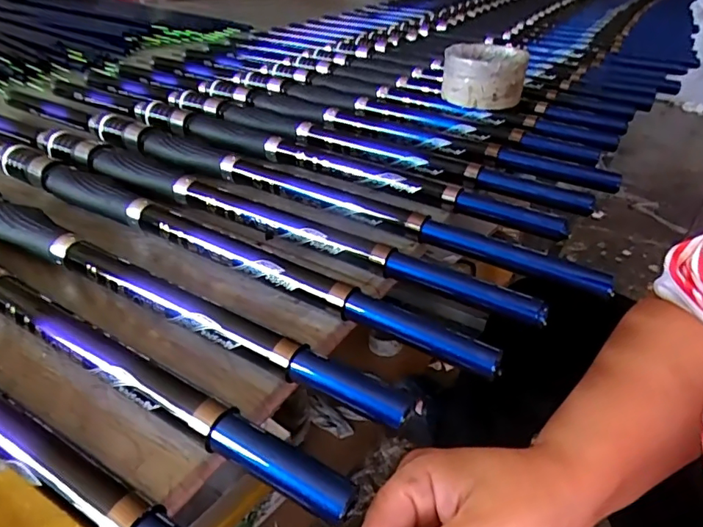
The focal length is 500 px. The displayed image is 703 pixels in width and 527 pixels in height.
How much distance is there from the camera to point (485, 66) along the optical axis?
485 mm

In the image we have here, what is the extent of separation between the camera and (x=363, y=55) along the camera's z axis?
0.71 metres

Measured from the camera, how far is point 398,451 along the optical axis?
3.606 ft

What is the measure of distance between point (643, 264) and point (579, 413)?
1632mm

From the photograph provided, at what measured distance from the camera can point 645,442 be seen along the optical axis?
269 mm

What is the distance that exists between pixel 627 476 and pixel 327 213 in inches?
9.51

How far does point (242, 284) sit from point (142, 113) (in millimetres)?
308

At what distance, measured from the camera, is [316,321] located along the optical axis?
0.28 m

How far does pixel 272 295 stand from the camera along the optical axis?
0.29m

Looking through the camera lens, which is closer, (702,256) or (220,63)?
(702,256)

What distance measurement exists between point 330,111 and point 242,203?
192mm

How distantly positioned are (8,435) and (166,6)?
1226 mm

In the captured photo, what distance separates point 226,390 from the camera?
0.24 metres

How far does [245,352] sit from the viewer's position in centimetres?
24.3

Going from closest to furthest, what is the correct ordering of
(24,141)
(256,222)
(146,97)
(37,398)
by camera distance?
(37,398) → (256,222) → (24,141) → (146,97)

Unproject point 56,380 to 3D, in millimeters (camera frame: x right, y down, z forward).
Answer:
(-142, 57, 242)

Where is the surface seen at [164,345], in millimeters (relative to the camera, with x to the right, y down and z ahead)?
(-97, 43, 260)

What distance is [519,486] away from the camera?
224 mm

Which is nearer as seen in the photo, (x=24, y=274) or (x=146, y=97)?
(x=24, y=274)

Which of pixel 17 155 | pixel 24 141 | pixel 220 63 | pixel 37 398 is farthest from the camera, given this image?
pixel 220 63

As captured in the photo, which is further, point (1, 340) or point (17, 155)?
point (17, 155)

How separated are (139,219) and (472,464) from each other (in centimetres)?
26.0

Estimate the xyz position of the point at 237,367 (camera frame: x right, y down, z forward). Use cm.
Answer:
(-5.6, 5.1, 24.5)
